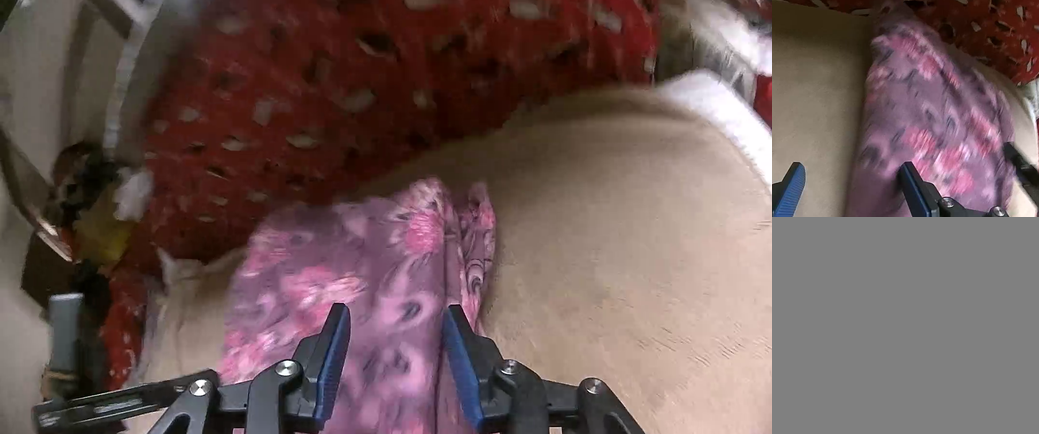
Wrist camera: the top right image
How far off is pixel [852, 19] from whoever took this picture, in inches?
8.8 in
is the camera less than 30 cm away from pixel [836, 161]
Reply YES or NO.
YES
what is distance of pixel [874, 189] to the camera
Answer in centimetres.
12.4 cm
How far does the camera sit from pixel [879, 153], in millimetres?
134 mm
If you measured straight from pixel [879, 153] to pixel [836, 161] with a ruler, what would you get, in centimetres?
4.8 cm
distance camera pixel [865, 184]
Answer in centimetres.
12.8 cm
